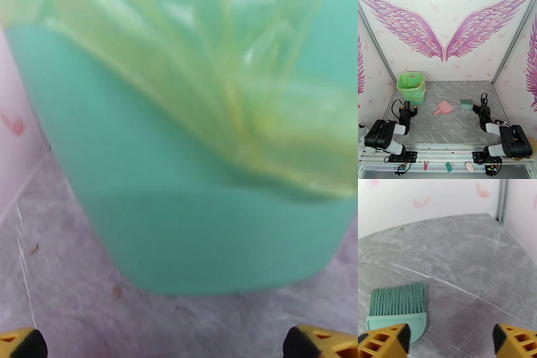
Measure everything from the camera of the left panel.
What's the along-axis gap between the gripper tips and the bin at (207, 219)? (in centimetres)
about 4.4 cm
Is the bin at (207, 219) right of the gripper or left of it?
right
